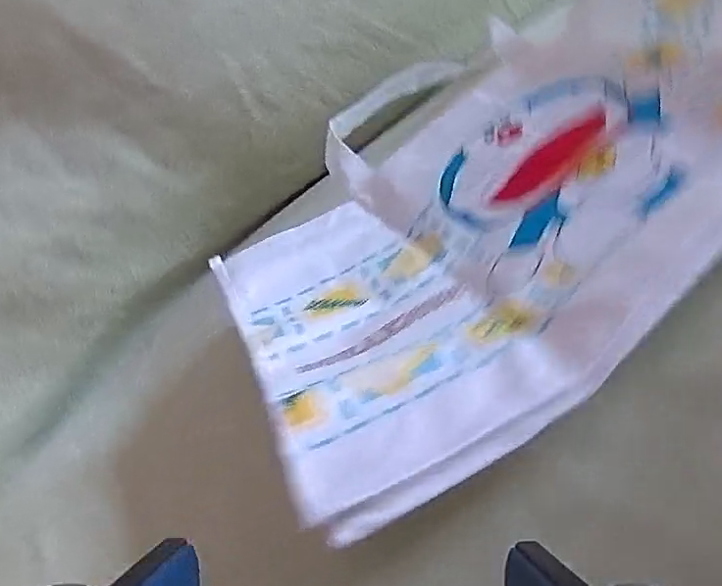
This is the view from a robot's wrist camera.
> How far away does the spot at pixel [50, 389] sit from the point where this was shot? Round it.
24 inches.
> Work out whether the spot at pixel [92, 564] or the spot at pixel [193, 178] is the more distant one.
The spot at pixel [193, 178].
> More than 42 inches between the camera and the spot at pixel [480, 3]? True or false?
False.
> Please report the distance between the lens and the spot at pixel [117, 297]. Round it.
24 inches.
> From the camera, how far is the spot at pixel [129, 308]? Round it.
25 inches.
